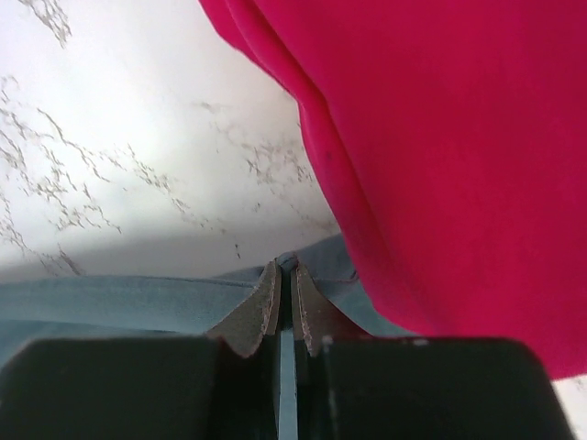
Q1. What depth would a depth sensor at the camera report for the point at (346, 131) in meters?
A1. Maybe 0.118 meters.

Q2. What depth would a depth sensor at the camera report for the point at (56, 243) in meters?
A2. Maybe 0.254 meters.

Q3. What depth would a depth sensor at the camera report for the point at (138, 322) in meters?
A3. Maybe 0.212 meters.

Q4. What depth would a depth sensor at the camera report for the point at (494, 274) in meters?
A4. Maybe 0.113 meters.

